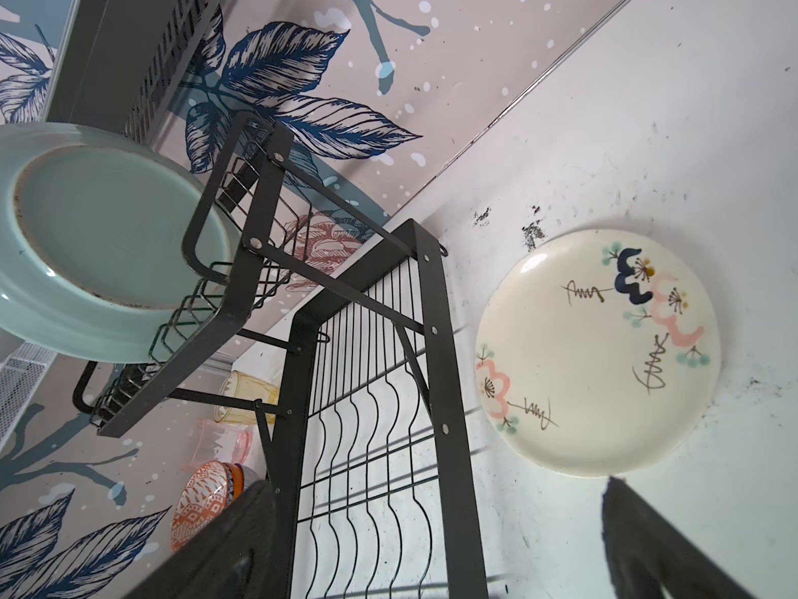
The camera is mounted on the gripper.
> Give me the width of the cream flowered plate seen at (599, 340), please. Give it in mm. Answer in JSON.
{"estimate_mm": 192}
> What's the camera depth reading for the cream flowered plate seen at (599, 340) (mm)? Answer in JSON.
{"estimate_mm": 289}
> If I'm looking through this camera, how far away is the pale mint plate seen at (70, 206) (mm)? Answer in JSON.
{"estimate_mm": 241}
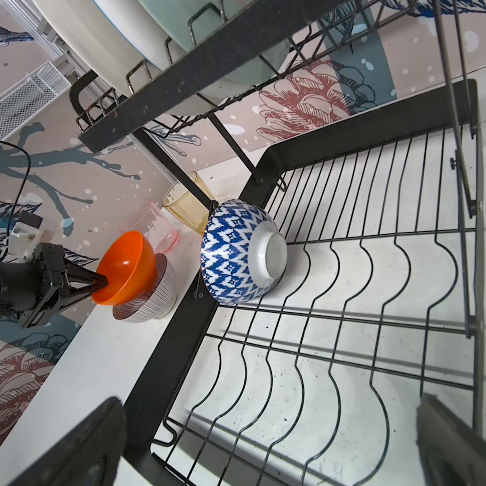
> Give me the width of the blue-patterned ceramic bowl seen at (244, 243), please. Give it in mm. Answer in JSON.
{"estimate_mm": 91}
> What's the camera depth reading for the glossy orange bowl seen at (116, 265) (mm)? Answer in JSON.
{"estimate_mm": 479}
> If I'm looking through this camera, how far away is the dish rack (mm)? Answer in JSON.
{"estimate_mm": 263}
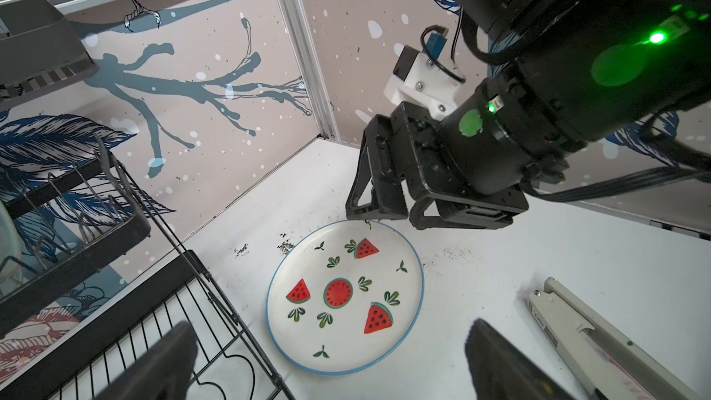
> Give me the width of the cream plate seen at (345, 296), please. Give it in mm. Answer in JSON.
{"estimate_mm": 202}
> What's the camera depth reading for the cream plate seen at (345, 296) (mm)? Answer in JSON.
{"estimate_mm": 355}
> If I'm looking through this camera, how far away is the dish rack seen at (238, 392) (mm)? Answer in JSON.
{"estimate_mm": 304}
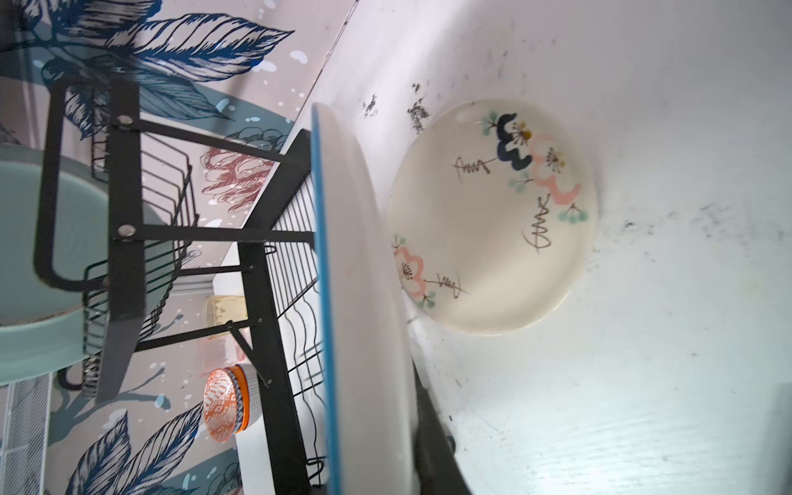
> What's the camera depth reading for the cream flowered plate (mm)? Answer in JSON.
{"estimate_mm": 251}
